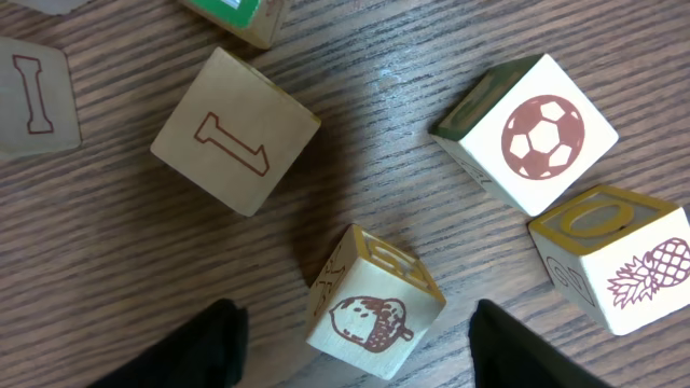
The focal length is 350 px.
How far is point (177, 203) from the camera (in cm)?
12.0
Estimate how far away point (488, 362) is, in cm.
7.3
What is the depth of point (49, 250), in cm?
12.2
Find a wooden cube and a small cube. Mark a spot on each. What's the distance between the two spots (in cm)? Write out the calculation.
Wooden cube: pixel (525, 133), depth ≈ 8.8 cm
Small cube: pixel (611, 237), depth ≈ 9.8 cm
Offset in the image plane ≈ 4.1 cm
Depth offset = 9.8 − 8.8 = 1.0 cm
Straight-line distance = √(offset in the image plane² + depth offset²) = √(4.1² + 1.0²) = 4.2 cm
